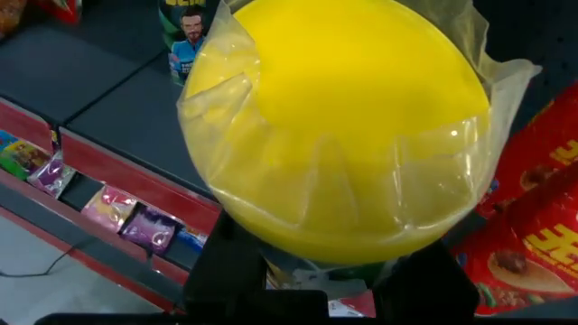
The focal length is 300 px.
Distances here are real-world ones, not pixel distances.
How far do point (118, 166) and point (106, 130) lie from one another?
0.054 m

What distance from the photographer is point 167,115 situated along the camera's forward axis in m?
0.370

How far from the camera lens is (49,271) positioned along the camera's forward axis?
3.462 feet

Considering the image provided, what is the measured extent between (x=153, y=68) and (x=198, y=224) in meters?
0.250

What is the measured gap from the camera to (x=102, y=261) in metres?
1.006

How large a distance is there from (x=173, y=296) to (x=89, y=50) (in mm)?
818

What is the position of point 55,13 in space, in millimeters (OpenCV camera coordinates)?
(-364, -237, 465)

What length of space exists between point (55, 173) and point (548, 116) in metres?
0.926

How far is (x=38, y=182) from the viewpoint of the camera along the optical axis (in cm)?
71.9

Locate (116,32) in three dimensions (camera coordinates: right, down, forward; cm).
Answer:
(-26.7, -20.6, 46.1)

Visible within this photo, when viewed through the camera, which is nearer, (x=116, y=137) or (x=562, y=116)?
(x=562, y=116)

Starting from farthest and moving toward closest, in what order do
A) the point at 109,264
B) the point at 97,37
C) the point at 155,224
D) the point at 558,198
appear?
the point at 109,264 → the point at 155,224 → the point at 97,37 → the point at 558,198

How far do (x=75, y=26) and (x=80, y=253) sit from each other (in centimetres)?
85.0

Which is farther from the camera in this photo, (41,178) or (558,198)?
(41,178)

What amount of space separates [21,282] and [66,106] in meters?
1.048

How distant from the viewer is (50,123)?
13.62 inches

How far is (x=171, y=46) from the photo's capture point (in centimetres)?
35.5

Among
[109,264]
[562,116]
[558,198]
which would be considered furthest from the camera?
[109,264]

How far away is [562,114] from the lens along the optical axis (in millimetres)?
251

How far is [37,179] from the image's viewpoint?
0.722 meters

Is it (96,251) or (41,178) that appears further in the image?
(96,251)

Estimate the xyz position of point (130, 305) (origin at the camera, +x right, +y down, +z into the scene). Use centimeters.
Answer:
(-54.2, 48.6, 102.6)

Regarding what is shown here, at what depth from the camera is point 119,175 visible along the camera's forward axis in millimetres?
323
